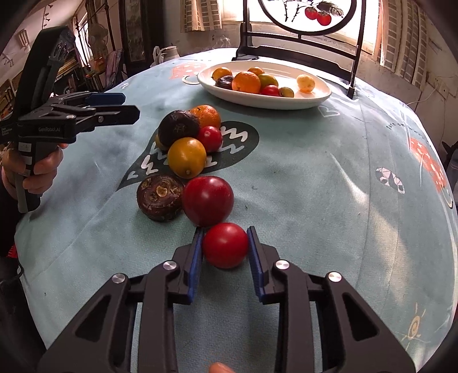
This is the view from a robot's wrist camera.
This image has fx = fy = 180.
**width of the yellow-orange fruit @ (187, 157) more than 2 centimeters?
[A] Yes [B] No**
A

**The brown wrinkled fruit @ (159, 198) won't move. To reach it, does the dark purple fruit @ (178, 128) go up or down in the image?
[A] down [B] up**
A

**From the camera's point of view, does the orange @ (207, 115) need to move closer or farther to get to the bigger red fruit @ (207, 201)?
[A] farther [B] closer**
B

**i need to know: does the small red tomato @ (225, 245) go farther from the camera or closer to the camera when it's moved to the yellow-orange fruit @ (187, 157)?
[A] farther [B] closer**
A

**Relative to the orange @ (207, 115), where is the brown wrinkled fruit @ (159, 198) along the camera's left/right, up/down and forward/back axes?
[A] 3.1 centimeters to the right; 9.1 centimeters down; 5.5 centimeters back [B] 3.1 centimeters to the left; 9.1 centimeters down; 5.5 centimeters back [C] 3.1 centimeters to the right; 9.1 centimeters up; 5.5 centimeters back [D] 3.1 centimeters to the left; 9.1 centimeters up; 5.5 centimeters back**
B

